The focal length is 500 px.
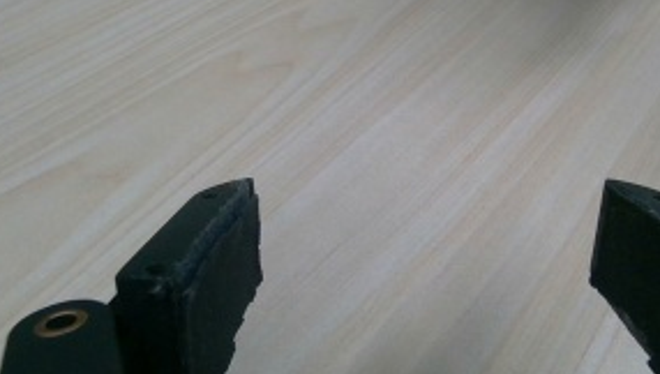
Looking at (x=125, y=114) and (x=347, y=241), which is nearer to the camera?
(x=347, y=241)

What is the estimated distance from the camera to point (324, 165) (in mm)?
185

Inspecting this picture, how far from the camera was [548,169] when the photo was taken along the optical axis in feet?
0.596

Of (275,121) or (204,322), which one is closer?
(204,322)

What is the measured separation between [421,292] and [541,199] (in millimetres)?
58

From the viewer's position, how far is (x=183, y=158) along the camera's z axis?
18.8 centimetres

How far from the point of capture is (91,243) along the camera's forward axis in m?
0.169

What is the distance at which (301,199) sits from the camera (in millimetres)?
177

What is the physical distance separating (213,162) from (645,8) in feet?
0.735

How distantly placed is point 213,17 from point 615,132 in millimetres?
182

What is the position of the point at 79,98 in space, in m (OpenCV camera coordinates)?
(-0.097, -0.035, 0.207)

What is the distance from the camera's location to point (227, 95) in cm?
20.6

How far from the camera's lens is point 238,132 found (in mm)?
195

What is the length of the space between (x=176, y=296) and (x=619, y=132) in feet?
0.618

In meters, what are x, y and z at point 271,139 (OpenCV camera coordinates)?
(-0.022, -0.018, 0.193)

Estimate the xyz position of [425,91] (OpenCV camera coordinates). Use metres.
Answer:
(0.040, -0.040, 0.206)

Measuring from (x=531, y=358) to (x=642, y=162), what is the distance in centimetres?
9.5

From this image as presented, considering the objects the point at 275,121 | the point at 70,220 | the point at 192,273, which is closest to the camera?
the point at 192,273

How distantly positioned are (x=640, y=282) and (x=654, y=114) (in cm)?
14.8

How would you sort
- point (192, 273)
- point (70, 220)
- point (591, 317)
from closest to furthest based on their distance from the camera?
point (192, 273) → point (591, 317) → point (70, 220)

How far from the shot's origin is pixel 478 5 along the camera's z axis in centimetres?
23.9

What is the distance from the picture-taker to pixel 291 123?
7.76 inches

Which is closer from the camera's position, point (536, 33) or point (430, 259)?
point (430, 259)
